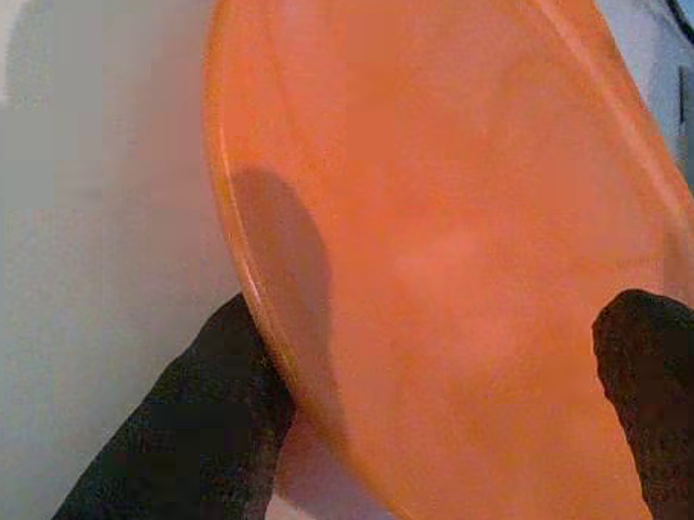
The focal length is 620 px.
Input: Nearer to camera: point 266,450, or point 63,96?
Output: point 266,450
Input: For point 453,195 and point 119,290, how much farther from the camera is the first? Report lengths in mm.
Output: 54
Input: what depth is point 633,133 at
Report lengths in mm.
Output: 238
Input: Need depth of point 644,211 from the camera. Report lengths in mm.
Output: 227
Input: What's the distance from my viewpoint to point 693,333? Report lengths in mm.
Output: 78
